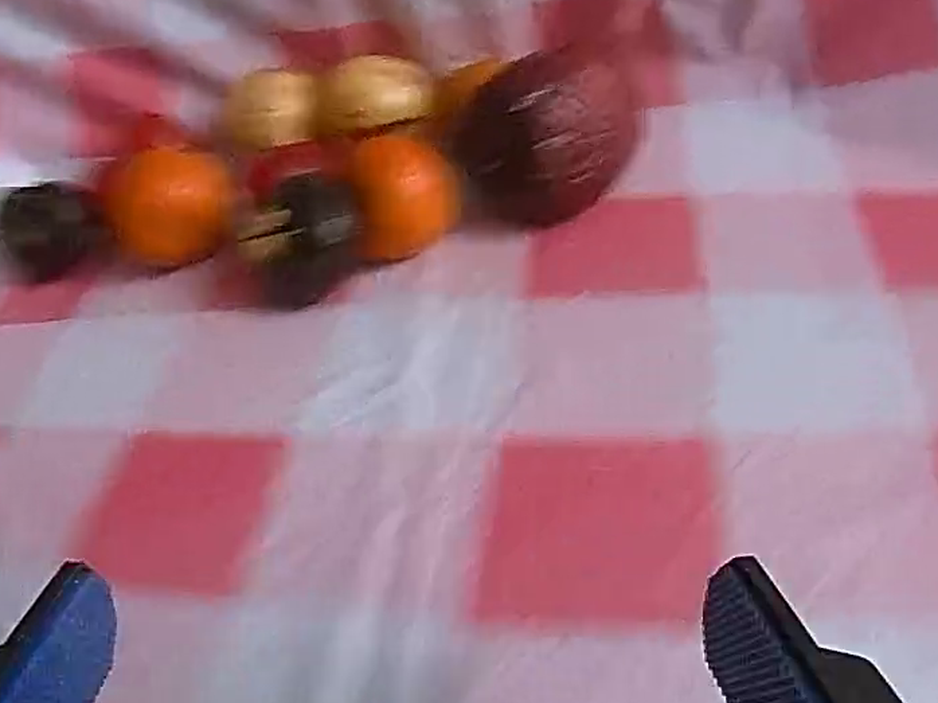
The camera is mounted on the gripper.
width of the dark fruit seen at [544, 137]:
6 cm.
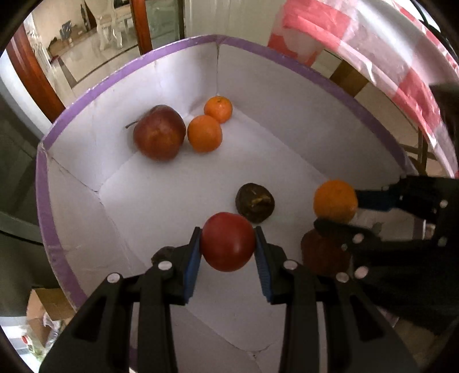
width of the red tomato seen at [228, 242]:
3 cm.
